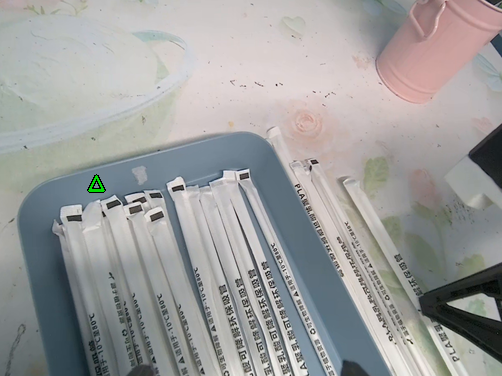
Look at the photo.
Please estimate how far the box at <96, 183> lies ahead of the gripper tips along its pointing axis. Looks like 12.6 cm.
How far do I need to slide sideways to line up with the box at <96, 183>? I'd say 10.7 cm left.
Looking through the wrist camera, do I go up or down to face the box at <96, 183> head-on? Direction: up.
